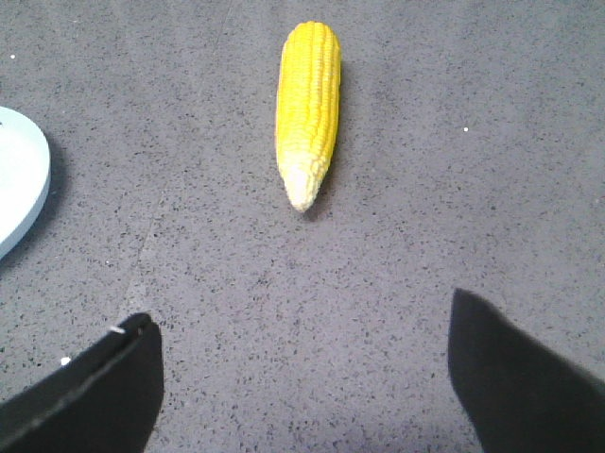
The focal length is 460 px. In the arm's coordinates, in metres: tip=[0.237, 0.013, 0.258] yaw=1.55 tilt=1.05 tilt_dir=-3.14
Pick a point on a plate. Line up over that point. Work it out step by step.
Plate: at (24, 145)
Going straight down, the gripper lands: below the image
Error right in the image ~ -0.223 m
Error up in the image ~ 0.224 m
Image right, in the arm's axes = (cos(yaw), sin(yaw)) = (cos(1.55), sin(1.55)) = (0.021, 1.000)
Image up, in the arm's axes = (-sin(yaw), cos(yaw)) = (-1.000, 0.021)
Move = error right * image right + error up * image up = -0.223 * (0.021, 1.000) + 0.224 * (-1.000, 0.021) = (-0.229, -0.218) m
Target = tip + move = (0.237, 0.013) + (-0.229, -0.218) = (0.008, -0.205) m
Distance to move = sqrt((-0.229)**2 + (-0.218)**2) = 0.316 m
Lined up to begin with (within 0.02 m)? 0.316 >= 0.02, so no
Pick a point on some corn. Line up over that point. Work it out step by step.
Corn: at (309, 75)
Going straight down, the gripper lands: below the image
Error right in the image ~ 0.001 m
Error up in the image ~ 0.255 m
Image right, in the arm's axes = (cos(yaw), sin(yaw)) = (cos(1.55), sin(1.55)) = (0.021, 1.000)
Image up, in the arm's axes = (-sin(yaw), cos(yaw)) = (-1.000, 0.021)
Move = error right * image right + error up * image up = 0.001 * (0.021, 1.000) + 0.255 * (-1.000, 0.021) = (-0.255, 0.006) m
Target = tip + move = (0.237, 0.013) + (-0.255, 0.006) = (-0.018, 0.019) m
Distance to move = sqrt((-0.255)**2 + 0.006**2) = 0.255 m
Lined up to begin with (within 0.02 m)? 0.255 >= 0.02, so no
